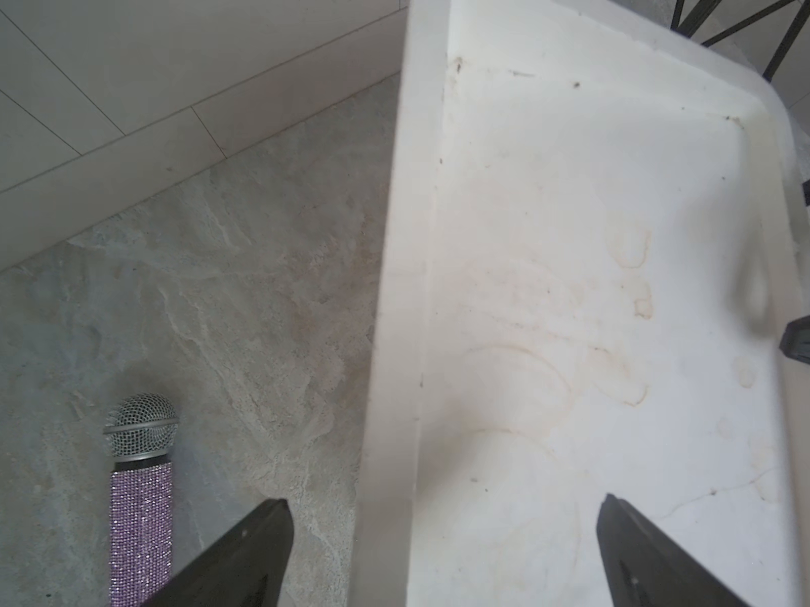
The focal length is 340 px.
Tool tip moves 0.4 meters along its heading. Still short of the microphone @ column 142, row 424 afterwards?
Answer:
no
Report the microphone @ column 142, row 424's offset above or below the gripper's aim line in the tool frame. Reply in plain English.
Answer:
Go 0.109 meters down.
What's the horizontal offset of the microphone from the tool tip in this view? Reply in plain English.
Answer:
Best guess: 0.248 meters left.
